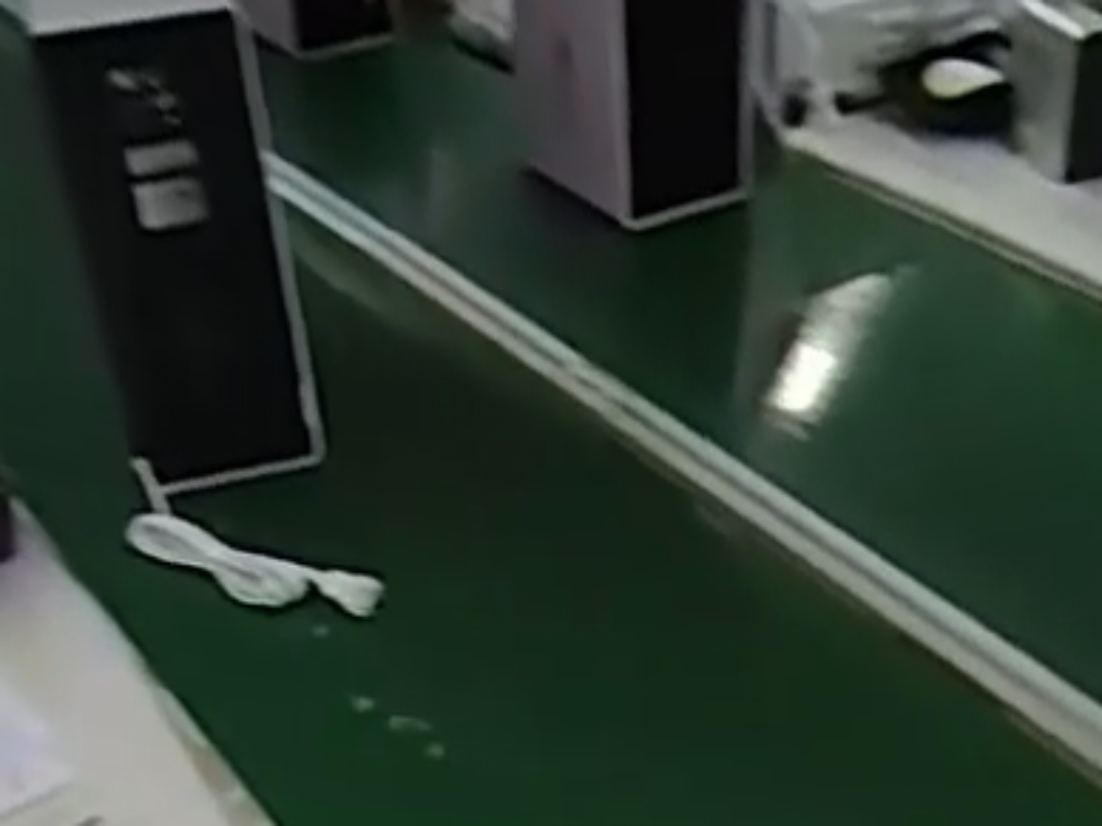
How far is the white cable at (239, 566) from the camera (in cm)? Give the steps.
Opposite edges: (124, 532), (376, 612)
Real size ≈ 18.6 cm
Size in the image = √((376 - 124)² + (612 - 532)²) = 264 px
Focal length ≈ 1750 px
Distance from the camera = focal length · real size / size in the image = 1750 · 18.6 / 264 = 123.3 cm
